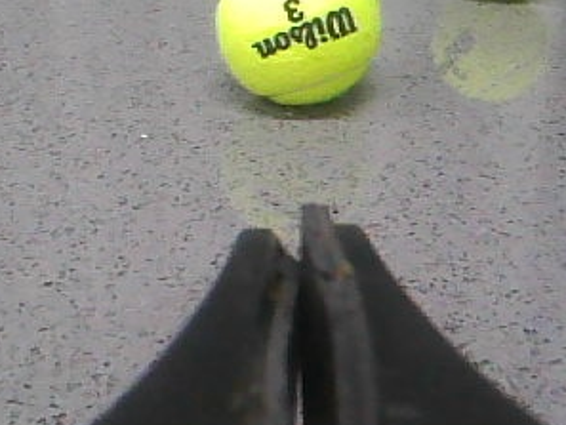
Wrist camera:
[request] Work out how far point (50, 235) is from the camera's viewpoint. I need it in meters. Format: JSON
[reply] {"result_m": 0.314}
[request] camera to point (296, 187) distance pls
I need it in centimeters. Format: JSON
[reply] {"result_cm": 34.0}
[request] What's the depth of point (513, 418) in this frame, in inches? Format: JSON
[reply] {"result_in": 3.1}
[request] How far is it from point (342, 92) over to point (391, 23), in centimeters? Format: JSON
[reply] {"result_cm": 12.5}
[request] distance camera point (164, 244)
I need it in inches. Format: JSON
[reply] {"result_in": 12.1}
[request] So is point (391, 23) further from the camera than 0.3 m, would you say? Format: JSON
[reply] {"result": true}
